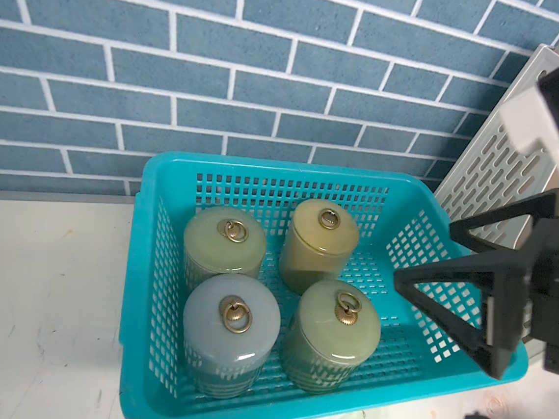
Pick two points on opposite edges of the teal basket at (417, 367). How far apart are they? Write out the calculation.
Physical size ~ 25.3 cm
Opposite edges: (286, 162), (329, 414)
Apparent size = sqrt((329 - 286)**2 + (414 - 162)**2) = 256 px
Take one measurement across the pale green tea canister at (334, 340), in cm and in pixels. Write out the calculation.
Physical size ~ 7.6 cm
Opposite edges: (291, 323), (371, 355)
Apparent size = sqrt((371 - 291)**2 + (355 - 323)**2) = 86 px
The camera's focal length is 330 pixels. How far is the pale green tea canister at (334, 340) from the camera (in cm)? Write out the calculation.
Depth = focal length * physical size / apparent size = 330 * 7.6 / 86 = 29.2 cm
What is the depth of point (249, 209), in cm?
40.9
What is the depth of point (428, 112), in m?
0.468
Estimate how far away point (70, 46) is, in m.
0.320
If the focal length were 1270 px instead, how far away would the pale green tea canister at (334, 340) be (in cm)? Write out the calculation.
Depth = focal length * physical size / apparent size = 1270 * 7.6 / 86 = 112.2 cm
